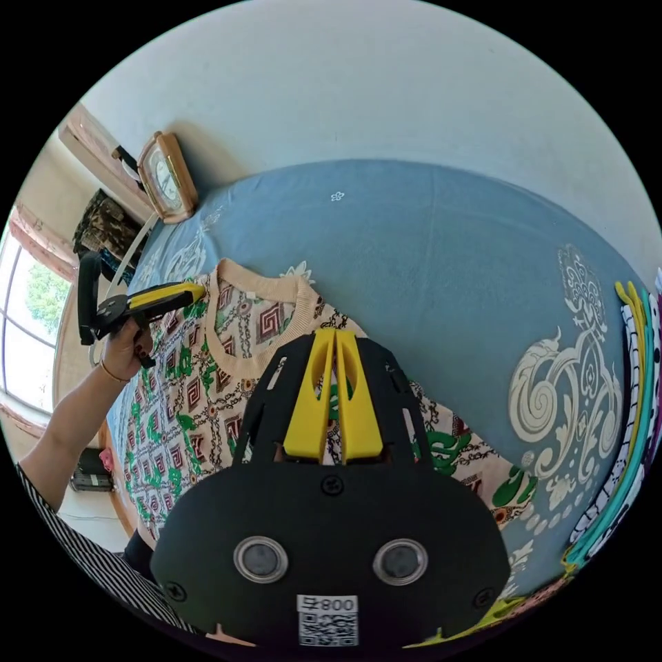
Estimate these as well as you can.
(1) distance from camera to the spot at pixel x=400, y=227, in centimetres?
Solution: Maybe 21.5 centimetres.
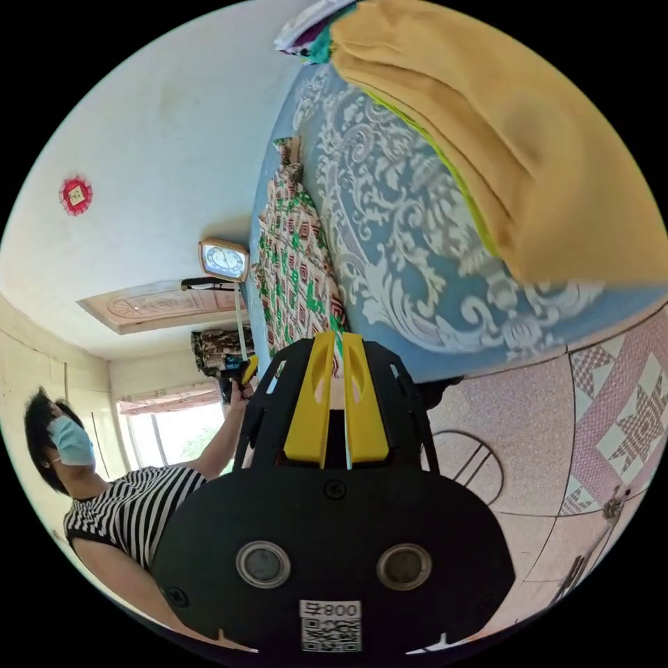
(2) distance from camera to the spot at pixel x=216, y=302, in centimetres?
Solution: Maybe 178.3 centimetres.
